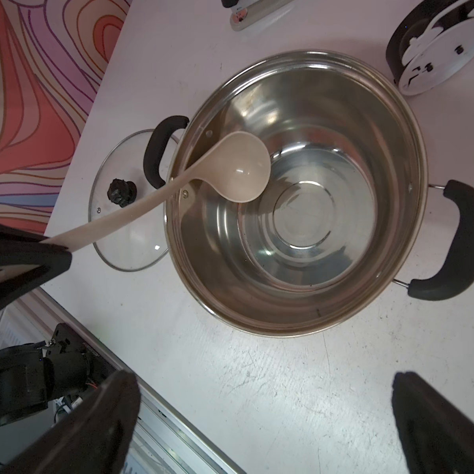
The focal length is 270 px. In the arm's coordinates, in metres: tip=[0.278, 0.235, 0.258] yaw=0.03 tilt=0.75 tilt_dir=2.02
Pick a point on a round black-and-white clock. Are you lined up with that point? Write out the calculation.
Round black-and-white clock: pixel (437, 49)
Where the gripper would land if it went straight down: (344, 325)
Offset right in the image ≈ 0.114 m
Offset up in the image ≈ 0.263 m
Image right, in the arm's axes = (cos(yaw), sin(yaw)) = (cos(0.03), sin(0.03)) = (1.000, 0.030)
Image up, in the arm's axes = (-sin(yaw), cos(yaw)) = (-0.030, 1.000)
Move = offset right × image right + offset up × image up = 0.114 × (1.000, 0.030) + 0.263 × (-0.030, 1.000) = (0.106, 0.266) m
New position = tip + move = (0.278, 0.235) + (0.106, 0.266) = (0.384, 0.501) m
Length of the move = √(0.106² + 0.266²) = 0.286 m
Lined up (within 0.02 m)? 0.286 ≥ 0.02, so no
